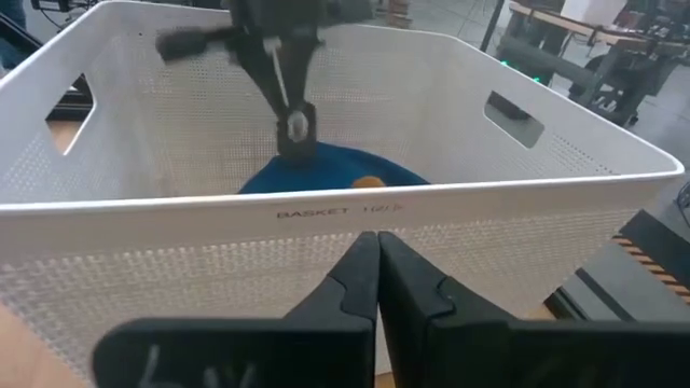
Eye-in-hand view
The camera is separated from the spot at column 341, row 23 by 330mm.
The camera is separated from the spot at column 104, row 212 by 115mm.
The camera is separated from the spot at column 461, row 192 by 156mm.
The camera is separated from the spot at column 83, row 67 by 232mm.
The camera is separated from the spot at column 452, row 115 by 418mm.
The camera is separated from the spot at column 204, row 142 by 401mm.
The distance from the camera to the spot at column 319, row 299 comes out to 67mm.
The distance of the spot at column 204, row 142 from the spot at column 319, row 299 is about 377mm.
